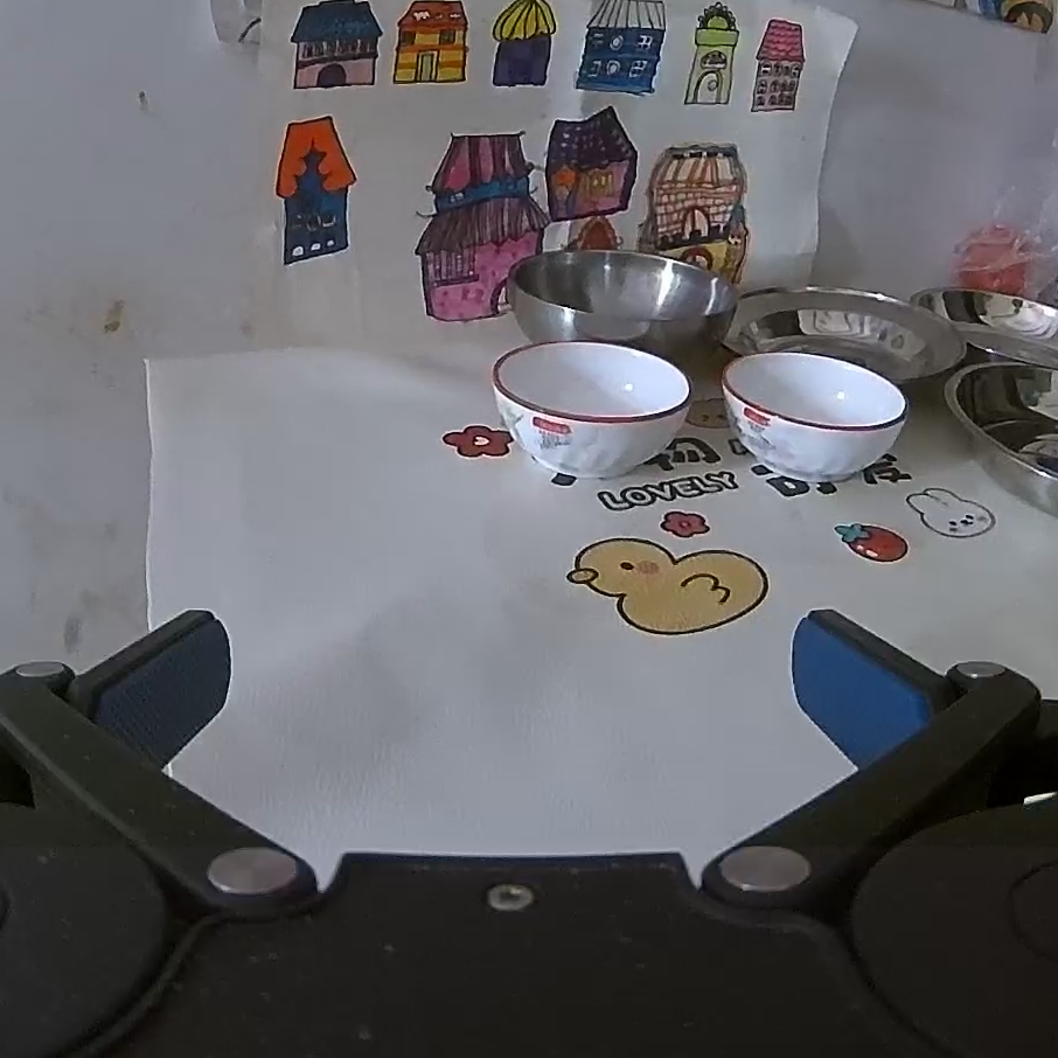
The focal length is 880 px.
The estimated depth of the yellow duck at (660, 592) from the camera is 31 cm.
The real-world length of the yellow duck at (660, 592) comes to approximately 7 cm.
